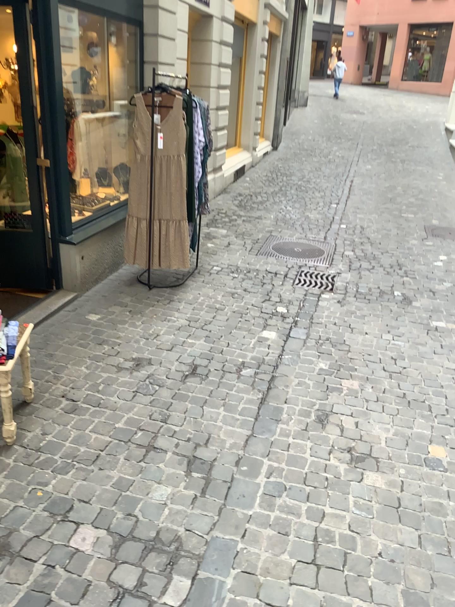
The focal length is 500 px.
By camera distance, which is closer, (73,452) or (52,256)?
(73,452)

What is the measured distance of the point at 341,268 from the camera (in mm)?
4859

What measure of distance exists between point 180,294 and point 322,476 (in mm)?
2249

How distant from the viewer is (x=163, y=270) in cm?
430

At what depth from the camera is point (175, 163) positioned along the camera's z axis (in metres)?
4.05

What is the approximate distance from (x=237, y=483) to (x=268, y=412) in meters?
0.61

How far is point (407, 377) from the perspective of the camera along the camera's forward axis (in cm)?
327

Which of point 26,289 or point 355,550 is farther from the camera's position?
point 26,289

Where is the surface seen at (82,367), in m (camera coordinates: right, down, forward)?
(-0.88, 0.43, 3.09)

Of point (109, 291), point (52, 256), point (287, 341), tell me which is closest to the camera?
point (287, 341)

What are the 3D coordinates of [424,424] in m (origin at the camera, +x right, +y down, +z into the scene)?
(1.10, 0.71, 2.79)

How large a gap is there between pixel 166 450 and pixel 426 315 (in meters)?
2.82

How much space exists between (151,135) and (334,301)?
203cm

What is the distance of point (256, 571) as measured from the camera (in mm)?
1806

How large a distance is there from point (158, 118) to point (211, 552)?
312cm

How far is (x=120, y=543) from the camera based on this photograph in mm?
1932

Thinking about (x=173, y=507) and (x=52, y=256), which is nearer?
(x=173, y=507)

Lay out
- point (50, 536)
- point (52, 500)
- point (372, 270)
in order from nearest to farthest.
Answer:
point (50, 536)
point (52, 500)
point (372, 270)

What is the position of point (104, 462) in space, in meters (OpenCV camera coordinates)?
(-0.56, 0.76, 2.32)

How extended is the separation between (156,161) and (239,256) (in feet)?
4.41

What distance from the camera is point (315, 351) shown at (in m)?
3.53

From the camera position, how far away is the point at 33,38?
3.38 metres

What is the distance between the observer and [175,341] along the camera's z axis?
3.47m
